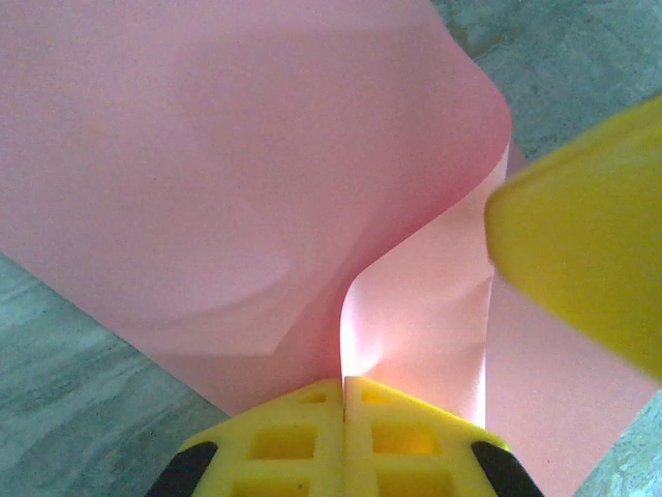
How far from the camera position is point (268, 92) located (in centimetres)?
7.9

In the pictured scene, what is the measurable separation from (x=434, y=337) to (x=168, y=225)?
67 mm

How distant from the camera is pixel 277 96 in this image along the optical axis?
8.0 centimetres

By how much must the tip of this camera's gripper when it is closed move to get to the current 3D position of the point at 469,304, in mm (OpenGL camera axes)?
(33, 20, -13)

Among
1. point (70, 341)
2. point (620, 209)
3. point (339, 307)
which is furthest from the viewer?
point (339, 307)

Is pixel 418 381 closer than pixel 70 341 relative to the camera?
No

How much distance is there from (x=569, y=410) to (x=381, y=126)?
11.2 centimetres

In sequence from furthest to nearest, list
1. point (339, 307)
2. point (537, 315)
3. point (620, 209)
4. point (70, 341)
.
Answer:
1. point (537, 315)
2. point (339, 307)
3. point (70, 341)
4. point (620, 209)

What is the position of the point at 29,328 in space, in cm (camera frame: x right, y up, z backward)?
(-5.2, -1.3, -6.8)

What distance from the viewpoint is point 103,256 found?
0.233 feet

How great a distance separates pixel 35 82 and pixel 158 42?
0.02m

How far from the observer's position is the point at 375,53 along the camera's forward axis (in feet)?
0.29

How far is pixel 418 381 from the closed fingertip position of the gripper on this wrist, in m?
0.02

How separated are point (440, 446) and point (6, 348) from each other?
72 mm

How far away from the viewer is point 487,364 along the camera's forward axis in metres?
0.11

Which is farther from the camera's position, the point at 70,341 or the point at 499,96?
the point at 499,96

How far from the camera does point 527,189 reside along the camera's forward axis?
6.5cm

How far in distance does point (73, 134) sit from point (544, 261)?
0.08 metres

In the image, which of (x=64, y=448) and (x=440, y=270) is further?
(x=440, y=270)

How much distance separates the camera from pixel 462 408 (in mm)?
109

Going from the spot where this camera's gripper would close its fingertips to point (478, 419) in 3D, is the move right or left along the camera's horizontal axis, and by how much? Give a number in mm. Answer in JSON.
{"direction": "right", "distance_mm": 39}

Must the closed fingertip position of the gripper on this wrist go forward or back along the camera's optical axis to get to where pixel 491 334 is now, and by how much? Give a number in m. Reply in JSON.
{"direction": "forward", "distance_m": 0.019}

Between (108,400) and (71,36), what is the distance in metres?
0.06

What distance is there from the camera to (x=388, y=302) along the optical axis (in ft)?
0.31

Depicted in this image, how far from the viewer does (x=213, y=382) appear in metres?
0.08

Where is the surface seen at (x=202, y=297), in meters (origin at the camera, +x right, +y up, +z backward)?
(-0.026, -0.009, -0.079)

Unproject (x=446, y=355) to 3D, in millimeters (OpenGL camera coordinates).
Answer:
(28, -27, -104)
